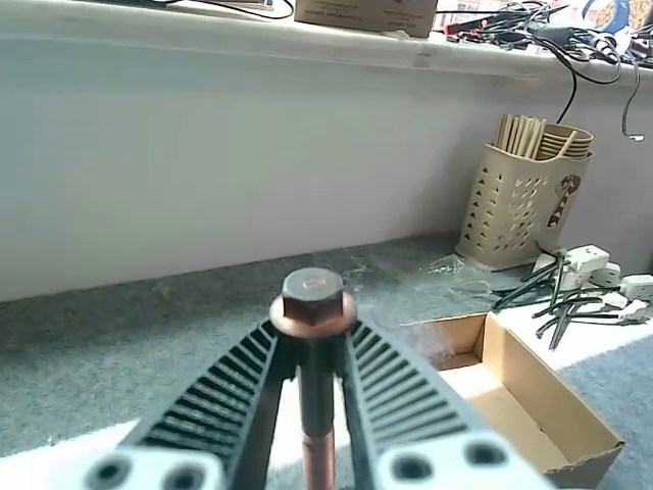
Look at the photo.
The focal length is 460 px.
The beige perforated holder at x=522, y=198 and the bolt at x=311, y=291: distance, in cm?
around 55.8 cm
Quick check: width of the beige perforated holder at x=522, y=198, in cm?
around 14.6 cm
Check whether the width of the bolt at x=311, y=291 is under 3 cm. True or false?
true
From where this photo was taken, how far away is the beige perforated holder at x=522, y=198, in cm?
around 60.5 cm
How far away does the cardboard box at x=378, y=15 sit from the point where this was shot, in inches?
around 20.3 in
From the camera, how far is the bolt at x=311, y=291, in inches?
around 4.6 in
